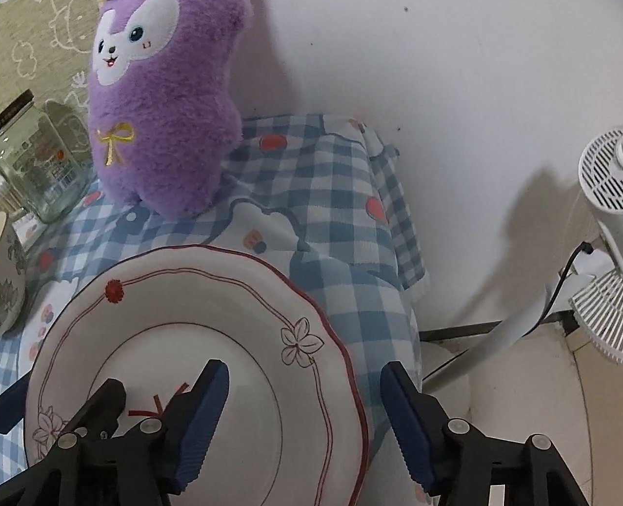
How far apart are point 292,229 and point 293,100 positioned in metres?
0.164

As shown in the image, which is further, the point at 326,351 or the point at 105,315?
the point at 105,315

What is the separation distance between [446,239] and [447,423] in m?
0.430

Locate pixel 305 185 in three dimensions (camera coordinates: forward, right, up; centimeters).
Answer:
(21.0, -0.4, 4.8)

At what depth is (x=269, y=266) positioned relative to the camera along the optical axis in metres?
0.137

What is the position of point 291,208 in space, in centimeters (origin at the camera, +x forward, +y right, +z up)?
(19.6, -1.3, 2.9)

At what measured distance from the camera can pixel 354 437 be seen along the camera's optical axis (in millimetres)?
89

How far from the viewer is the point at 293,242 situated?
17.0 cm

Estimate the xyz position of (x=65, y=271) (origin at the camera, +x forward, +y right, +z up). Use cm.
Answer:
(19.1, -20.7, -0.8)

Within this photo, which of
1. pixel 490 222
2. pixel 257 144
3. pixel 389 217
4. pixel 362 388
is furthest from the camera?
pixel 490 222

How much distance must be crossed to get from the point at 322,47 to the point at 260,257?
20.3 centimetres

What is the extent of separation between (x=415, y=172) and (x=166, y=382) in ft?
1.117

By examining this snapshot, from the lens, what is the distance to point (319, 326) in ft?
0.381

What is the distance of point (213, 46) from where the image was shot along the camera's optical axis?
14.2 centimetres

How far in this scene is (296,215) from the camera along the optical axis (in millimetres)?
192

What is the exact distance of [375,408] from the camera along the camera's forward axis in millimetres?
114

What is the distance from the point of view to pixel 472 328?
2.623 feet

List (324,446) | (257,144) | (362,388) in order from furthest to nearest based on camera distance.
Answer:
(257,144) → (362,388) → (324,446)

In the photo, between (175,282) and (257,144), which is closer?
(175,282)

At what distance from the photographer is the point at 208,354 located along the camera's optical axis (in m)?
0.136

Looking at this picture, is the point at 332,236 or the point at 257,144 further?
the point at 257,144

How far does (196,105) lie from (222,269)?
0.106 meters

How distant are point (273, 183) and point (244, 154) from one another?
0.169 ft
